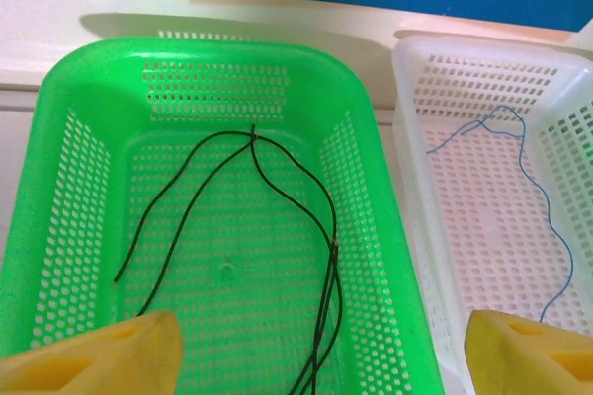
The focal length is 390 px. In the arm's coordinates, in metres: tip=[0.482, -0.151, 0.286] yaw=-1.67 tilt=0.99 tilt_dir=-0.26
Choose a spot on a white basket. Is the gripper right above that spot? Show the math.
White basket: pixel (414, 148)
Spot straight below the gripper: (250, 386)
Gap right in the picture ≈ 0.119 m
Gap up in the picture ≈ 0.176 m
Picture right, in the arm's axes = (cos(yaw), sin(yaw)) = (cos(-1.67), sin(-1.67)) = (-0.099, -0.995)
Picture up, in the arm's axes = (-sin(yaw), cos(yaw)) = (0.995, -0.099)
Move = gap right * picture right + gap up * picture up = 0.119 * (-0.099, -0.995) + 0.176 * (0.995, -0.099) = (0.163, -0.136) m
Target = tip + move = (0.482, -0.151) + (0.163, -0.136) = (0.645, -0.287) m
Distance to move = sqrt(0.163^2 + (-0.136)^2) = 0.212 m
Lined up (within 0.02 m)? 0.212 >= 0.02, so no
